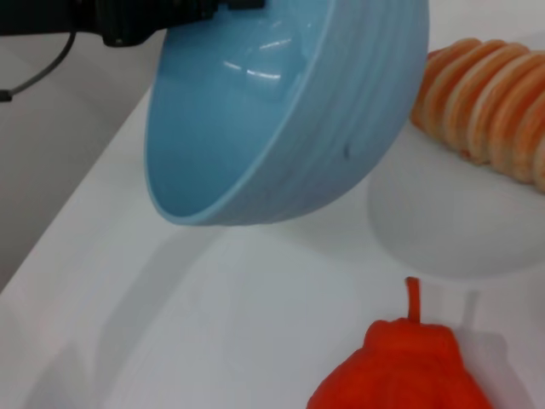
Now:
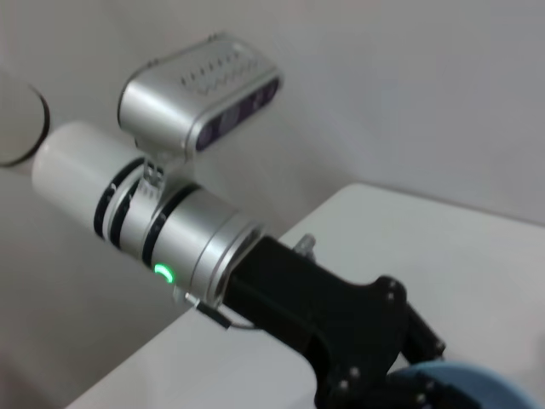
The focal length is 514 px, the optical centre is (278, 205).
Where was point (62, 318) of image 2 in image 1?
out of view
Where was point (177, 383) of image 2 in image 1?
[53, 294]
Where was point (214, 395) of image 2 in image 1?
[91, 289]
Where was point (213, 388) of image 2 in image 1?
[89, 283]
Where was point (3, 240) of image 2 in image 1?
out of view
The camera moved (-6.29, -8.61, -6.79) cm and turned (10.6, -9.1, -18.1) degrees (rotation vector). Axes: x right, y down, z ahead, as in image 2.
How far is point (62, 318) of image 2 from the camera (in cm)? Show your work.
Match in image 1: out of view, so can't triangulate
Depth ≈ 138.0 cm
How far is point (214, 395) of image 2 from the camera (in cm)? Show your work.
Match in image 1: (91, 289)
Lens distortion: small
With the camera's turn undone = (91, 289) rotated by (-10.6, 9.1, 18.1) degrees = (142, 332)
Disparity in x = 142 − 214 = -72 px
Pixels from centre = 142 − 278 = -136 px
Depth = (focal length × move right − pixels from centre × move ahead) ÷ disparity = (514 × (-6.29) − (-136) × (-6.79)) ÷ (-72) = (-3233.06 − 923.44) ÷ (-72) = -4156.5 ÷ (-72) = 57.7 cm
